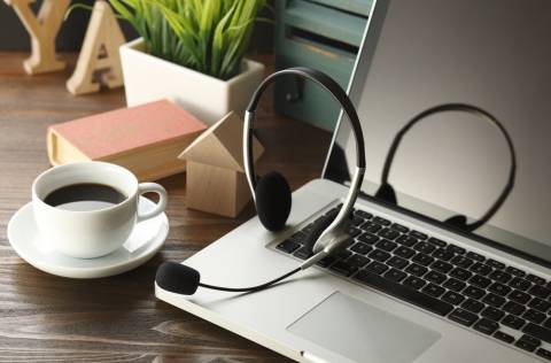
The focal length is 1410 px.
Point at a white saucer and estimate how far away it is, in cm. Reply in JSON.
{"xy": [91, 267], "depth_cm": 131.5}
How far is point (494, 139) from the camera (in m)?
1.386
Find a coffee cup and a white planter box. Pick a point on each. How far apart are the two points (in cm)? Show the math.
Coffee cup: pixel (90, 207), depth ~ 133.5 cm
White planter box: pixel (186, 84), depth ~ 155.7 cm
Gap across the image ~ 15.3 cm
Depth gap = 155.7 - 133.5 = 22.2 cm
Straight-line distance = sqrt(gap across the image**2 + depth gap**2) = sqrt(15.3**2 + 22.2**2) = 27.0 cm
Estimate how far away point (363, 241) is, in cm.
135.8
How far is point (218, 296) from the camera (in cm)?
127.7
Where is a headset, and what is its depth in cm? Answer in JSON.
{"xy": [281, 198], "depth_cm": 137.1}
